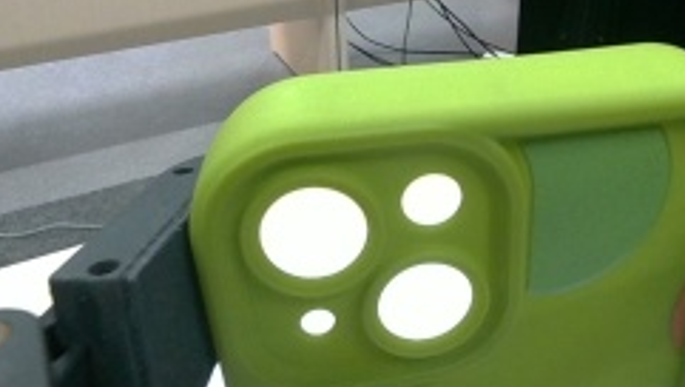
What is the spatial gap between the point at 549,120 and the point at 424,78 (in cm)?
1.7

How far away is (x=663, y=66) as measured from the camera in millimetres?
75

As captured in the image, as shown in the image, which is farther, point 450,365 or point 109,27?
point 109,27

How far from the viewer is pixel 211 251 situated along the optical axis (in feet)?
0.26

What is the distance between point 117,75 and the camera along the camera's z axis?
223.5cm

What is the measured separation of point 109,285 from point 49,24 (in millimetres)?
1618

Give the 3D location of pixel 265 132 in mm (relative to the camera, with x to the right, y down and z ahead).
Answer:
(-8, -7, 72)

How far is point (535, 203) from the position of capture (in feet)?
0.25

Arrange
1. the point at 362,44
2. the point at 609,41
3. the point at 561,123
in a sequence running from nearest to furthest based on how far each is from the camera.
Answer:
the point at 561,123, the point at 609,41, the point at 362,44

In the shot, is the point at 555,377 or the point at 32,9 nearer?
the point at 555,377

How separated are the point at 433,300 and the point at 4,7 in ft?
5.29

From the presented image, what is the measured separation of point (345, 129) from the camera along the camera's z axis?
0.07 m

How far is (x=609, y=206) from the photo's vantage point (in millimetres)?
78

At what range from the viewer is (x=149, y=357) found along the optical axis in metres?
0.08

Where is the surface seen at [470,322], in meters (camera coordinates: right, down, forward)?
(0.018, 0.018, 0.084)

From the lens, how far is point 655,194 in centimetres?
7.7

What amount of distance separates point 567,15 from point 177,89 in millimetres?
1295

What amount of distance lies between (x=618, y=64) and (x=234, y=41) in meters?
2.47

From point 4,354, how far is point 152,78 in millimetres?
2268

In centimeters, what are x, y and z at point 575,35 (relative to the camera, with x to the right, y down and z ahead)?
(57.1, -38.6, 142.3)

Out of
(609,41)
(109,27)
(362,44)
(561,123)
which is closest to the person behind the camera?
(561,123)

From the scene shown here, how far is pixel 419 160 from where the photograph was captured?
0.07m

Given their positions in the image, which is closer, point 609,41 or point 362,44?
point 609,41
